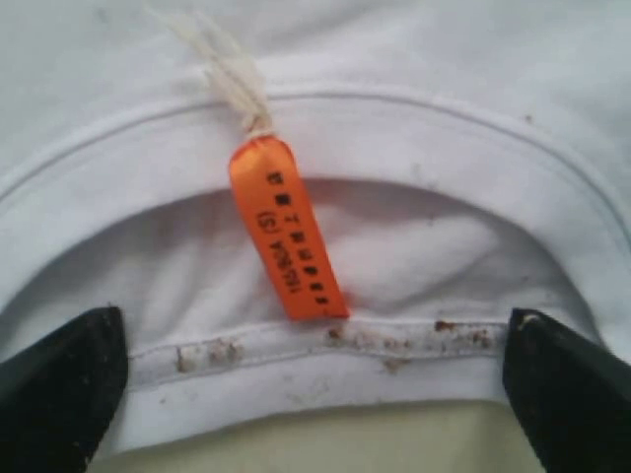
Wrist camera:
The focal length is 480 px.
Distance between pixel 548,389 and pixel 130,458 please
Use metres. 0.11 metres
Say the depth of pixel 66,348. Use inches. 4 inches
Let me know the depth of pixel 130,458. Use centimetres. 13 centimetres
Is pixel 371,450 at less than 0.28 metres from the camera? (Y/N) Y
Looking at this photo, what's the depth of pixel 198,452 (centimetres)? 14 centimetres
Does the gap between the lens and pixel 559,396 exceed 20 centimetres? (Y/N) N
